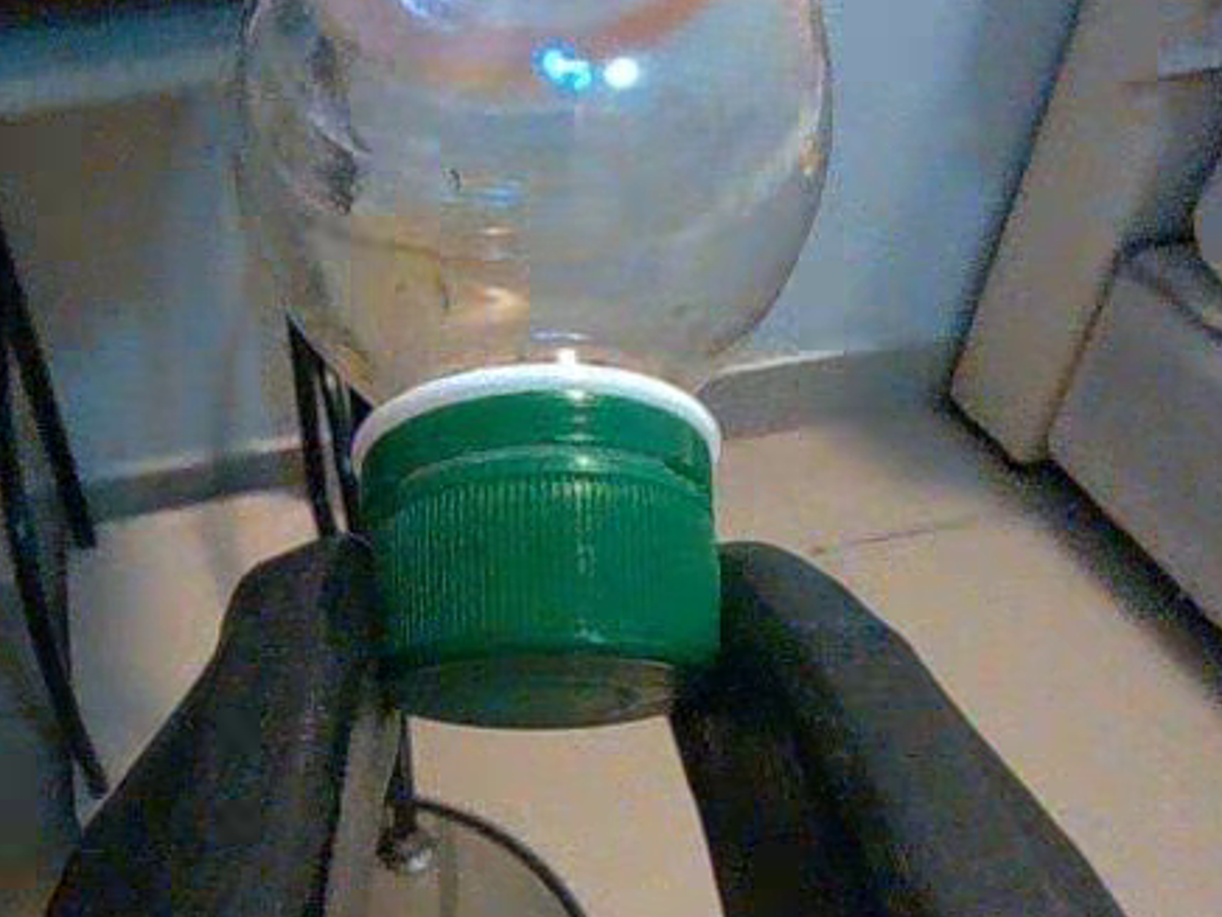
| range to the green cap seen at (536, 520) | 84 mm |
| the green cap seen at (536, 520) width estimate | 27 mm |
